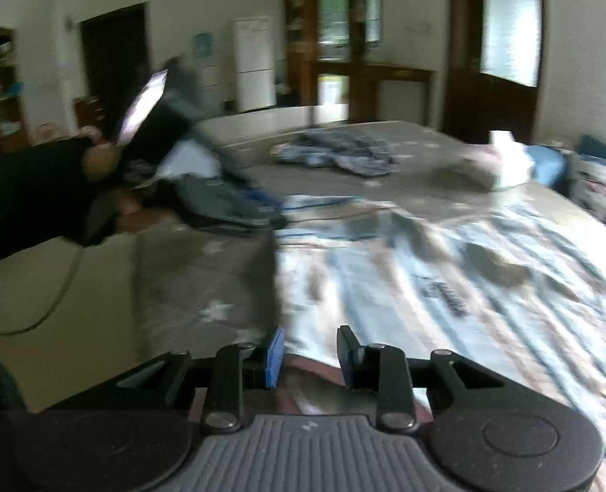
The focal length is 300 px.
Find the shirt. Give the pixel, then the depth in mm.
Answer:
(451, 287), 254 mm

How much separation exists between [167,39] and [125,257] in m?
4.275

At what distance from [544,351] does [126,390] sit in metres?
0.287

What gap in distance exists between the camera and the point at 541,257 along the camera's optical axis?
0.926ft

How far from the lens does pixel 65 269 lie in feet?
0.987

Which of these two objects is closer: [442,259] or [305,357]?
[305,357]

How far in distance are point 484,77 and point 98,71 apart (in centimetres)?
437.2

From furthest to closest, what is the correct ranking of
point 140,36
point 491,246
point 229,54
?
point 229,54 > point 140,36 > point 491,246

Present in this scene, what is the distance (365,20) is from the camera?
2.602 m

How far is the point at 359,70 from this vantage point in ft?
6.872

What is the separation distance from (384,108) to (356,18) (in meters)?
1.199

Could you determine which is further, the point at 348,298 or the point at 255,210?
the point at 255,210

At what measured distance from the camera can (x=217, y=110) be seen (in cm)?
386.6

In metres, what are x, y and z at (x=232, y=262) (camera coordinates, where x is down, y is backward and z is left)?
(0.016, -0.296, 0.071)

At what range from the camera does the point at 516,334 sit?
20.5 centimetres

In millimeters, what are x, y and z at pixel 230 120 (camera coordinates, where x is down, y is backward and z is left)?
(-1595, -3540, 925)

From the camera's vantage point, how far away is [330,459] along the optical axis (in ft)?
0.147

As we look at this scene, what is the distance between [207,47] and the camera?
133.06 inches
